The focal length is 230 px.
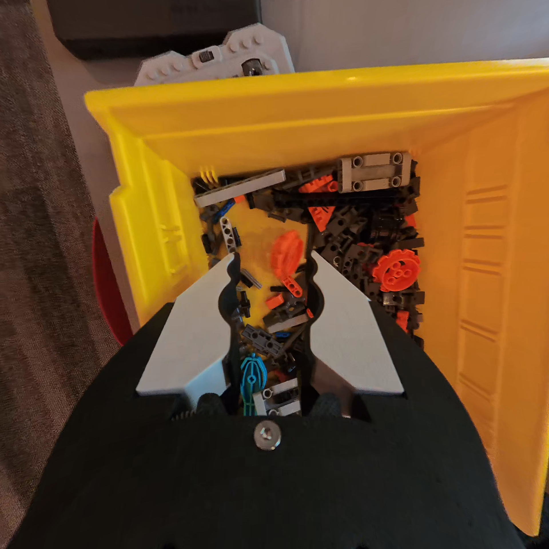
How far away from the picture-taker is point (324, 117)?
0.114 m

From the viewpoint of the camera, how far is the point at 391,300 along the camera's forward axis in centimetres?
20.1

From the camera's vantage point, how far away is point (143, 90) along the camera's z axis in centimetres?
8.3

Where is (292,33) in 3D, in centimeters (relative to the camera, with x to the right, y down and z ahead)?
(1.4, -18.1, 17.4)

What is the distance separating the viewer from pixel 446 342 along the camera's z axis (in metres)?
0.193

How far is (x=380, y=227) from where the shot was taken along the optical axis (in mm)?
173

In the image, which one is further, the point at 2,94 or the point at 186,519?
the point at 2,94

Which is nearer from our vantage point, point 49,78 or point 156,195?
point 156,195

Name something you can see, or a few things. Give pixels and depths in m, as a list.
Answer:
- dark box (154, 26): 0.146 m
- yellow bin (297, 124): 0.116 m
- white studded controller (226, 59): 0.142 m
- orange toothed wheel (286, 252): 0.189 m
- grey block (374, 175): 0.176 m

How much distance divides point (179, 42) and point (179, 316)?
18.5 centimetres

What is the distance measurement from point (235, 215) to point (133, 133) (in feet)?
0.307

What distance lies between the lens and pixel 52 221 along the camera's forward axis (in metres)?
0.816

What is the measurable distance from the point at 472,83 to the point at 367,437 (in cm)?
14.4

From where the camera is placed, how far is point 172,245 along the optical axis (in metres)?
0.129

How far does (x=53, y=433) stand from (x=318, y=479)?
1444 millimetres

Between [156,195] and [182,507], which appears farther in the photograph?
[156,195]

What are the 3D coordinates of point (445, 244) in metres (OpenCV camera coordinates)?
(0.133, -0.023, 0.179)

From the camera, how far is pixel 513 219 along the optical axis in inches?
5.34
